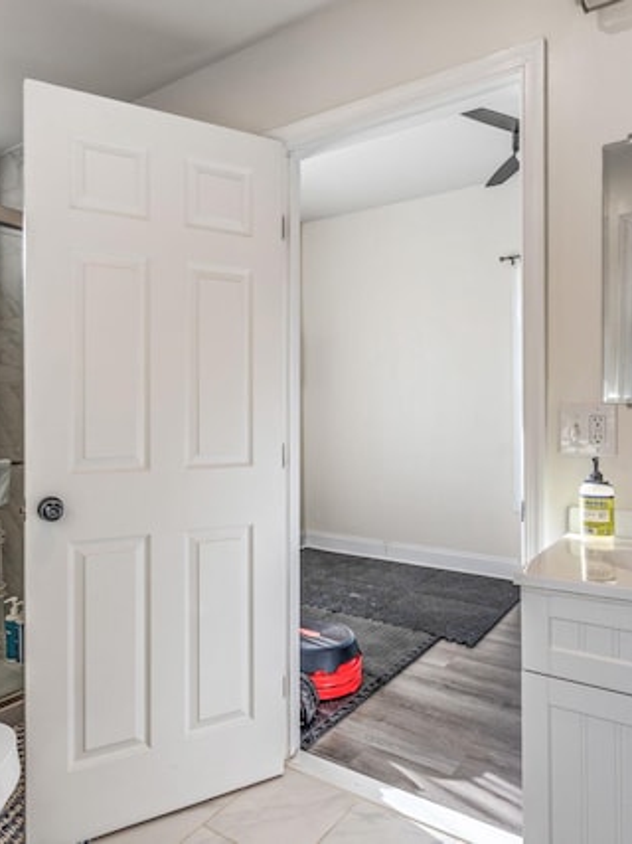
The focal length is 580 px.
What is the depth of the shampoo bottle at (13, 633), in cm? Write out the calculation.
Edges: (13, 595), (13, 662)
True size ~ 23.6 cm
Size in pixels = 662 - 595 = 67 px
Depth = focal length * true size / size in pixels = 580 * 23.6 / 67 = 204.3 cm
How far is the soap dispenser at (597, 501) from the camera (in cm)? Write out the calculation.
Edges: (597, 456), (597, 536)
True size ~ 19.1 cm
Size in pixels = 536 - 456 = 80 px
Depth = focal length * true size / size in pixels = 580 * 19.1 / 80 = 138.5 cm
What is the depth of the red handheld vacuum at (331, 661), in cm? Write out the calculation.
Edges: (331, 623), (331, 701)
True size ~ 32.1 cm
Size in pixels = 701 - 623 = 78 px
Depth = focal length * true size / size in pixels = 580 * 32.1 / 78 = 238.7 cm
